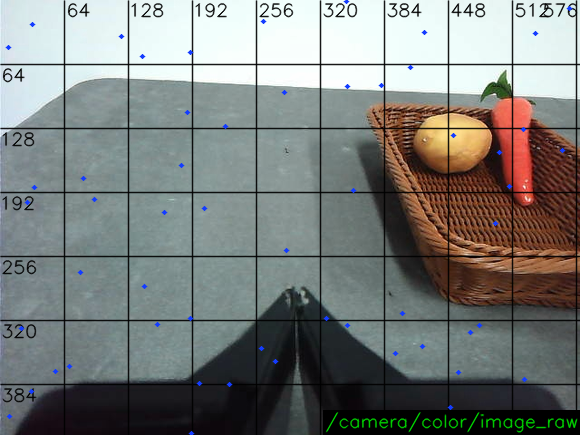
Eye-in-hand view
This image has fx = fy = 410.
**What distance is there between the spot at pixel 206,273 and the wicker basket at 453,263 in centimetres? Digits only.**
17.2

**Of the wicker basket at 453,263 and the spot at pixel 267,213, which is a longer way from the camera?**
spot at pixel 267,213

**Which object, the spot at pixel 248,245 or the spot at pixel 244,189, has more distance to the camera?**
spot at pixel 244,189

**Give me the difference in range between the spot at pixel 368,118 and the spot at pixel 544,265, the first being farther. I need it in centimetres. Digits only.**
19.9

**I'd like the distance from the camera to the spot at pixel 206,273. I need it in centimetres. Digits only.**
30.6

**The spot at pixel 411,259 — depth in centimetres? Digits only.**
33.5

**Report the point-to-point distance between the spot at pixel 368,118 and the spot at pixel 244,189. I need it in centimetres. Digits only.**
15.4

